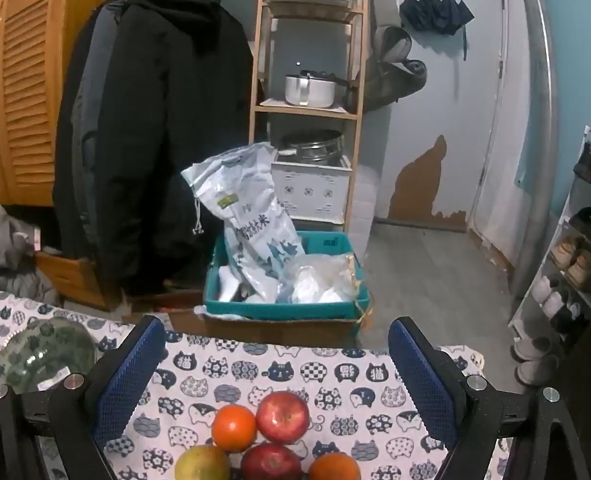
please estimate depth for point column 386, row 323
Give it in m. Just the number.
1.071

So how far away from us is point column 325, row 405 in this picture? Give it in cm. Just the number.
39.3

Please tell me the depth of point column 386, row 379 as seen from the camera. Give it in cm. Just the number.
42.4

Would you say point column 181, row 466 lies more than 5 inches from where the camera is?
Yes

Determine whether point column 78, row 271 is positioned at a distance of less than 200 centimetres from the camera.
Yes

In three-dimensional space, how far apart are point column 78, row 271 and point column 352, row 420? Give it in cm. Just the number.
95.7

